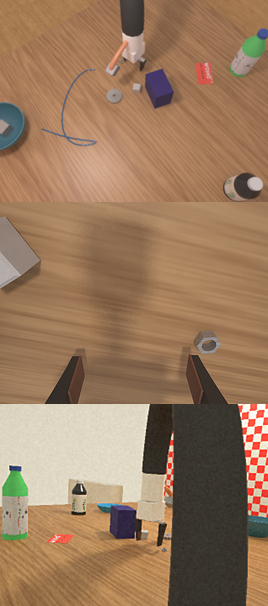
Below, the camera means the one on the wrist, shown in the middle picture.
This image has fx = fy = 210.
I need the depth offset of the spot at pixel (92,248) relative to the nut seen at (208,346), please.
-0.028 m
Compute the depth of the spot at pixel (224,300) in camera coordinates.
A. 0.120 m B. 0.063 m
A
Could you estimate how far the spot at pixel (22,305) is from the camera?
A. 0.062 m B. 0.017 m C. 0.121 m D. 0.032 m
C
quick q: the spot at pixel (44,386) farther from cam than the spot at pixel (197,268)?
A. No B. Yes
B
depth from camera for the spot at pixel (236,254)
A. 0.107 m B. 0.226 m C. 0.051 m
A
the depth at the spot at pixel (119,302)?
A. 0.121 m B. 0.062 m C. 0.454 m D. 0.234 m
A
